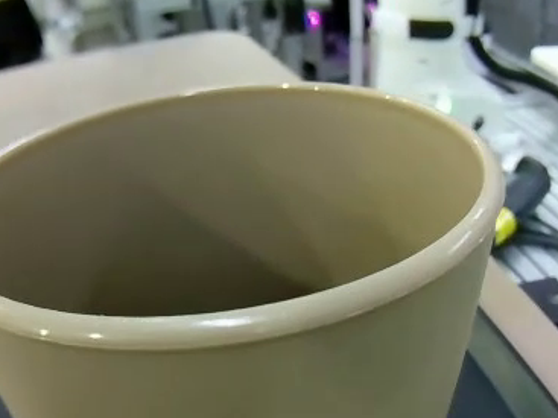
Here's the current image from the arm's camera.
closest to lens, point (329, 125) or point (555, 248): point (329, 125)
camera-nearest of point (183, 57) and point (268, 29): point (183, 57)
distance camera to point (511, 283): 29.9 cm
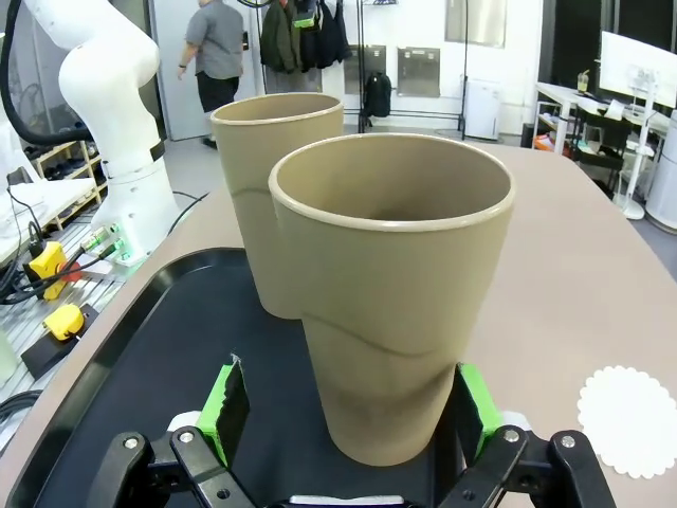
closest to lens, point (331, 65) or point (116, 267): point (116, 267)
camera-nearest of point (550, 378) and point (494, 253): point (494, 253)
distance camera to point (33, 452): 17.1 cm
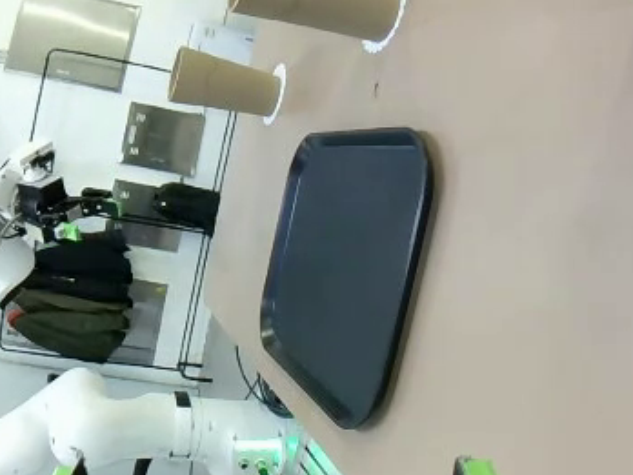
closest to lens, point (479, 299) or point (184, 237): point (479, 299)
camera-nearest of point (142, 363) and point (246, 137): point (246, 137)
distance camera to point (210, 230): 438.3 cm
